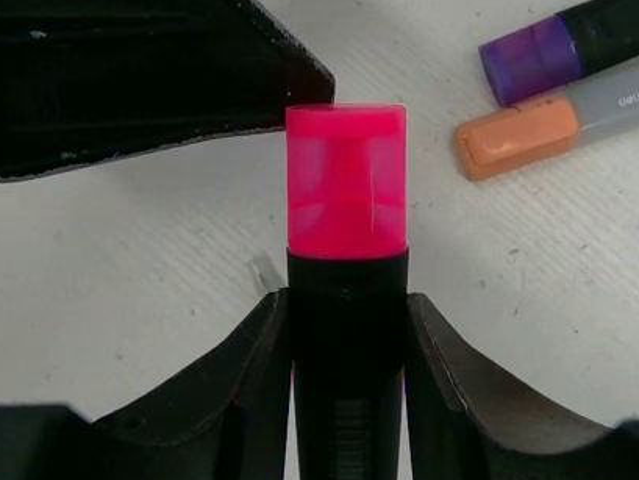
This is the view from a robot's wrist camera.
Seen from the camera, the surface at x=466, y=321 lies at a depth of 0.249 meters.
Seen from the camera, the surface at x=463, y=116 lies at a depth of 0.246 meters.
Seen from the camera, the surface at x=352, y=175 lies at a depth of 0.123 meters.
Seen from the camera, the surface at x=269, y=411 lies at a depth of 0.084 meters.
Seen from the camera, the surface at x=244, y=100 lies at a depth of 0.130 meters.
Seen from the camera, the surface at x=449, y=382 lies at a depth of 0.091 meters.
